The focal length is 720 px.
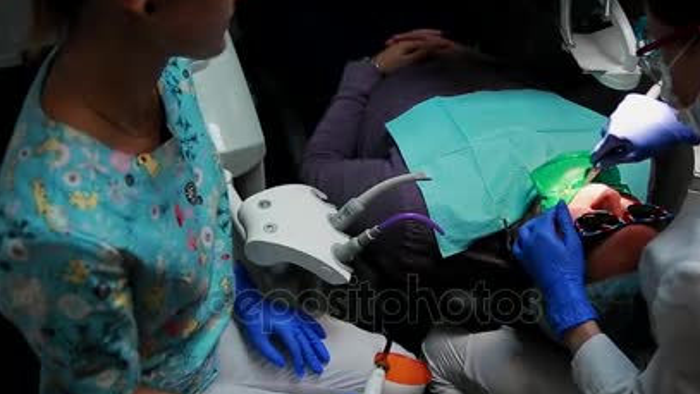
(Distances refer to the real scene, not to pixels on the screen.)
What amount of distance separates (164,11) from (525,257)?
0.67 m

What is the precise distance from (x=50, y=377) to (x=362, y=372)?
0.53 metres

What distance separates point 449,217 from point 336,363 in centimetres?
32

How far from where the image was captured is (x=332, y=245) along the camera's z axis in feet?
3.67

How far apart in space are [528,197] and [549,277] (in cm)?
20

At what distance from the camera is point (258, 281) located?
4.18 feet

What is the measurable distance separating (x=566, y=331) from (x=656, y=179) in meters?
0.48

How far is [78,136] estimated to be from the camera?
78 cm

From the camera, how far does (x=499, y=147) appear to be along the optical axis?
1.27 m

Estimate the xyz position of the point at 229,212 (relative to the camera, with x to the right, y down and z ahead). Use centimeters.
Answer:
(-18, 2, 110)

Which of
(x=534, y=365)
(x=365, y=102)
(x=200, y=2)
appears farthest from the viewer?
(x=365, y=102)

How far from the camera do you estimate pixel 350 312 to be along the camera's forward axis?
1.40m

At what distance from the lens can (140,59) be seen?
0.80 metres

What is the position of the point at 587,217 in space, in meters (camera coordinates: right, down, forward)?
(0.37, 0.03, 1.12)

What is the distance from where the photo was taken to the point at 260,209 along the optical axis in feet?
3.77

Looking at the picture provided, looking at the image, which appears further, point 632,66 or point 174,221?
point 632,66

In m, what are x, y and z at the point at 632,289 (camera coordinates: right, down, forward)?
(0.43, 0.14, 1.10)

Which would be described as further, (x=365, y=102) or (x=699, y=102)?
(x=365, y=102)

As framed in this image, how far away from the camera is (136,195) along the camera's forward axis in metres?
0.83

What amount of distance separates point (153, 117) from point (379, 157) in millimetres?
571

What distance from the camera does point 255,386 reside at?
1.21 metres

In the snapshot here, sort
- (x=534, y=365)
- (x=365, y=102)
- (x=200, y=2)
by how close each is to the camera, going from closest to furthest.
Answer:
1. (x=200, y=2)
2. (x=534, y=365)
3. (x=365, y=102)

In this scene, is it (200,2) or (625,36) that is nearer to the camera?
(200,2)
